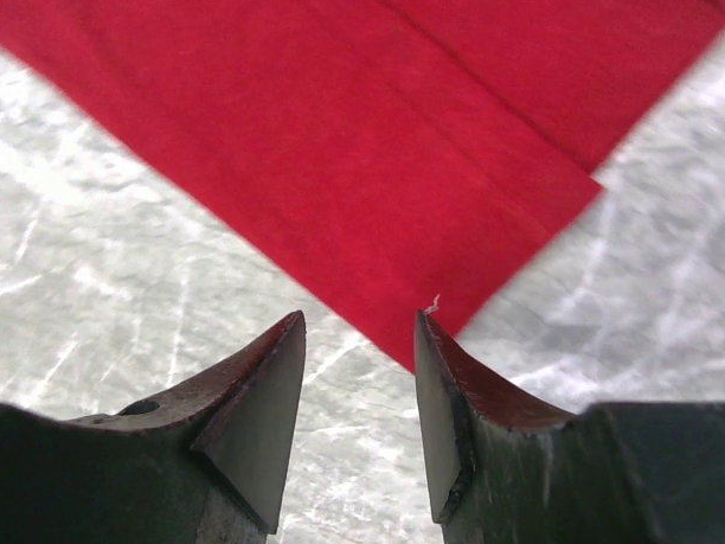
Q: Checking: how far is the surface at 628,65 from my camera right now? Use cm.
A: Roughly 14.8 centimetres
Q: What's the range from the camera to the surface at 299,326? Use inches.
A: Roughly 5.5 inches
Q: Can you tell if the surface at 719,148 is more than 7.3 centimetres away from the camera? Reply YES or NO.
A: YES
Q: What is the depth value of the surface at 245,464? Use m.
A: Roughly 0.086 metres
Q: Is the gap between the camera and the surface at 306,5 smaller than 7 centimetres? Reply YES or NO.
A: NO
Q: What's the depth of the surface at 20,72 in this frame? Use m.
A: Roughly 0.207 metres
